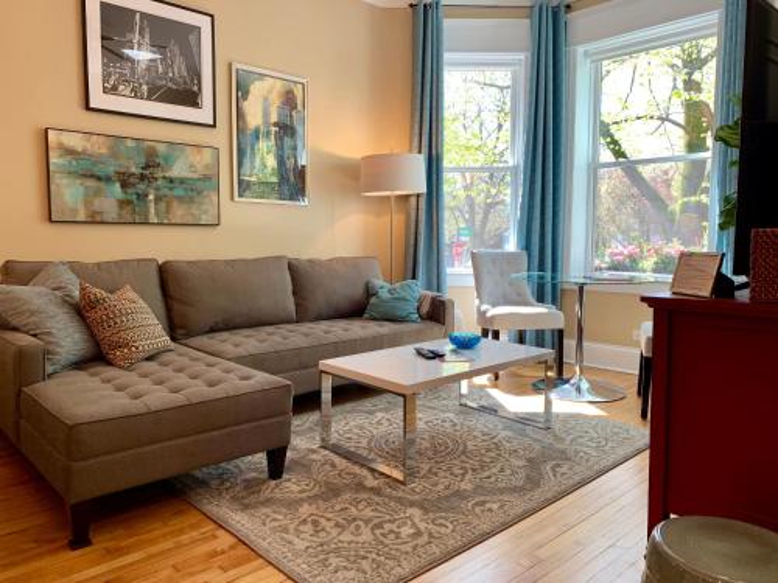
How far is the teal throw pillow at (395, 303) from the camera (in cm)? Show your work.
Edge pixels: (367, 301), (419, 301)
Actual size: about 35.3 cm
Size in the image = 419 - 367 = 52 px
Focal length: about 580 px
Depth = focal length * actual size / size in the image = 580 * 35.3 / 52 = 393.7 cm
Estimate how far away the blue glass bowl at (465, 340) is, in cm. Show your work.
Edge pixels: (448, 339), (481, 339)
Actual size: about 17.2 cm
Size in the image = 481 - 448 = 33 px
Depth = focal length * actual size / size in the image = 580 * 17.2 / 33 = 302.3 cm
